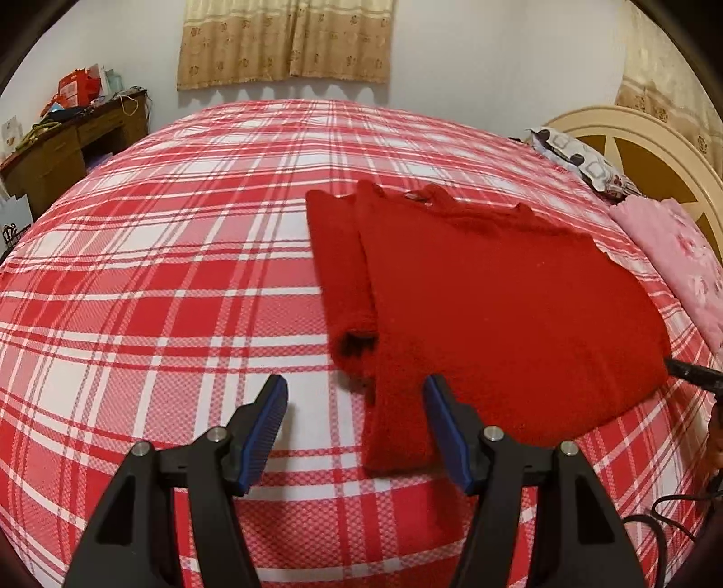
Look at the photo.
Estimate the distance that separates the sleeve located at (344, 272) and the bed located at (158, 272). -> Somewhere around 13.9 cm.
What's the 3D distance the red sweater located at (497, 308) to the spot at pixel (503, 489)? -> Around 13.0 cm.
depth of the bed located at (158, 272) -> I'd estimate 16.7 cm.
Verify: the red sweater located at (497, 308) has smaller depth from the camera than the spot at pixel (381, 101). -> yes
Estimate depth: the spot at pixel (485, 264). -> Around 19.4 cm.
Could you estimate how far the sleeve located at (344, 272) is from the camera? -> Around 15.8 cm.
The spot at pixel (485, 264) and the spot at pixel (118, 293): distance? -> roughly 27.7 cm
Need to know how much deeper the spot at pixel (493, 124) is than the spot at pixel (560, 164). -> The spot at pixel (493, 124) sits 86.0 cm further back.
